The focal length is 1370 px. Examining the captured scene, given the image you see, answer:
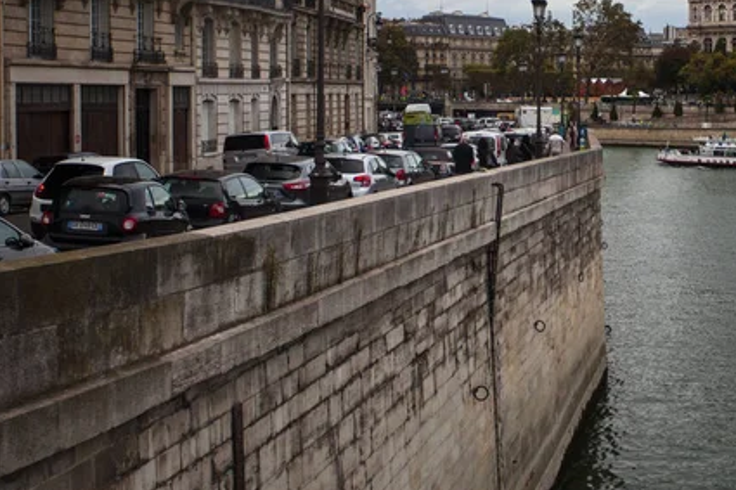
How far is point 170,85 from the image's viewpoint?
41.2 metres

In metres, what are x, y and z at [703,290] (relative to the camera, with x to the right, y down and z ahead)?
(9.74, 1.30, 39.51)

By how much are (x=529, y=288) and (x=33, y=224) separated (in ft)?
24.2

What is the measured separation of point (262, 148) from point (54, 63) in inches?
310

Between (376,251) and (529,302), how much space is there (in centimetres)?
857

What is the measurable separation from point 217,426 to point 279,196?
18.0 m

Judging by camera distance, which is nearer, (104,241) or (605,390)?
(104,241)

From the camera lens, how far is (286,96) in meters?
55.8

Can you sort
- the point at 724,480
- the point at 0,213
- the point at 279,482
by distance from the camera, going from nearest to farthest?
the point at 279,482, the point at 724,480, the point at 0,213

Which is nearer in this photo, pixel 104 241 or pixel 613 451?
pixel 104 241

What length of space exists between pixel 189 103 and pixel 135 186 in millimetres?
25958

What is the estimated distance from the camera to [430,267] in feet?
45.7

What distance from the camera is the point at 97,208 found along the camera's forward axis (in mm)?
17900

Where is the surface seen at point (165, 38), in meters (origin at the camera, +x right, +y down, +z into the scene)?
(-6.06, -6.17, 40.81)

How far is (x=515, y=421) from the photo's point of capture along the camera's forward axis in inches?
727

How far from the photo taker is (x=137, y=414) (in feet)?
24.7

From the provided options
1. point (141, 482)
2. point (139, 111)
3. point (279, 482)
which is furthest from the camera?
point (139, 111)

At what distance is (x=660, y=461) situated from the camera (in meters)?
22.6

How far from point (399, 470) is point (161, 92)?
29.6m

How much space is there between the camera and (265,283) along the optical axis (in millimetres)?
9535

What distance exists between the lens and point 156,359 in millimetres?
7841

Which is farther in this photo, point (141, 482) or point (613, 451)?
point (613, 451)

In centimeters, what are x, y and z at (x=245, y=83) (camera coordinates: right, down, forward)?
(-448, -587, 4971)
